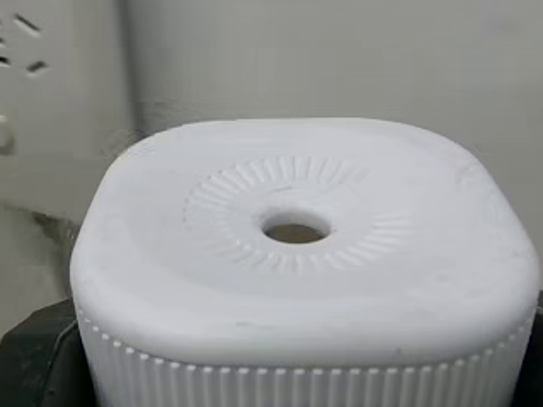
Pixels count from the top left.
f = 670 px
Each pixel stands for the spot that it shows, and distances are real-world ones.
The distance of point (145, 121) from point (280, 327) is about 0.18 m.
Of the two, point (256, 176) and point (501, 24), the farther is point (501, 24).
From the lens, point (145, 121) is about 0.24 m away.
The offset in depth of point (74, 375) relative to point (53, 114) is -0.15 m.
